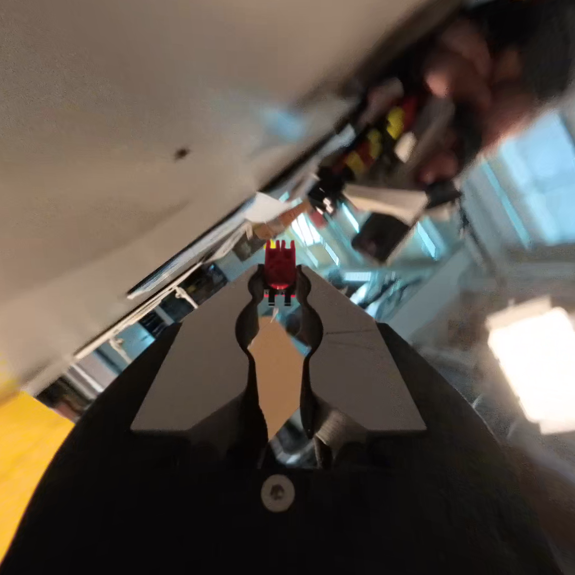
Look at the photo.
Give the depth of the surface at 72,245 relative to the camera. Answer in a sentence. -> It's roughly 8.9 cm from the lens.
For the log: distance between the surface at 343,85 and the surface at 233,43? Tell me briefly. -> Around 11.9 cm, point to point.
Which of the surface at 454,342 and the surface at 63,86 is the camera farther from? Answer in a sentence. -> The surface at 454,342 is further away.
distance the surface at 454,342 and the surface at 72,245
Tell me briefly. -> Around 390.5 cm, point to point.
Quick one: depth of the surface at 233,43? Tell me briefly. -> 6.1 cm.
